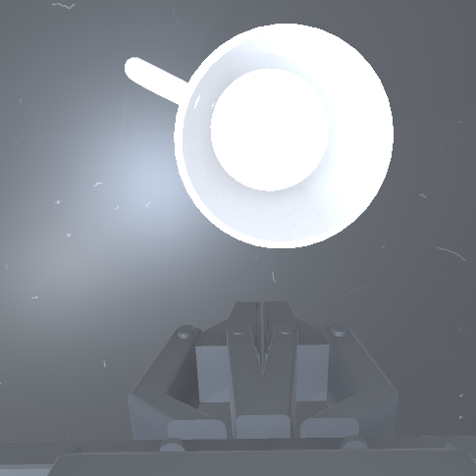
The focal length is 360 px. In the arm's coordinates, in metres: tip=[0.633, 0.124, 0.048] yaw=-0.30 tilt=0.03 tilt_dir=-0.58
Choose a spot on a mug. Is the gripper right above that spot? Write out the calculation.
Mug: pixel (279, 133)
Going straight down, the gripper lands at: (255, 214)
Offset right in the image: about 0.017 m
Offset up in the image: about 0.057 m
Image right, in the arm's axes = (cos(yaw), sin(yaw)) = (cos(-0.30), sin(-0.30)) = (0.955, -0.296)
Image up, in the arm's axes = (-sin(yaw), cos(yaw)) = (0.296, 0.955)
Move = offset right * image right + offset up * image up = 0.017 * (0.955, -0.296) + 0.057 * (0.296, 0.955) = (0.033, 0.049) m
Target = tip + move = (0.633, 0.124) + (0.033, 0.049) = (0.666, 0.173) m
Distance to move = sqrt(0.033^2 + 0.049^2) = 0.059 m
Lined up (within 0.02 m)? 0.059 >= 0.02, so no
